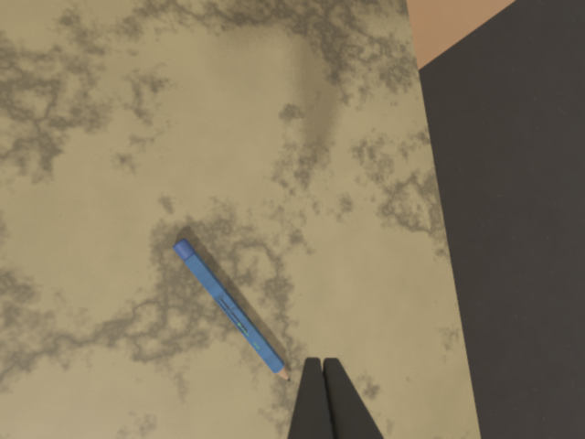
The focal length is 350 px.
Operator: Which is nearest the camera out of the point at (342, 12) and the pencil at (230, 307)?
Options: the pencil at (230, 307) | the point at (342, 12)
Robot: the pencil at (230, 307)
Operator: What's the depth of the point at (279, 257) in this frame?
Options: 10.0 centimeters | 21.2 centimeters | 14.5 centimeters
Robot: 21.2 centimeters
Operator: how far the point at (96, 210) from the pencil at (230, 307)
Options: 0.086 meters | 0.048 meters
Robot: 0.086 meters
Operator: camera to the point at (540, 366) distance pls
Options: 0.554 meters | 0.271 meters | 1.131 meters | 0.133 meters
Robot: 0.554 meters
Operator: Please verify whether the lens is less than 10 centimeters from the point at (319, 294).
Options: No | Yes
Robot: No
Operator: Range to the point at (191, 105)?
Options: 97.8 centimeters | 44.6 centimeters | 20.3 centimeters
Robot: 20.3 centimeters
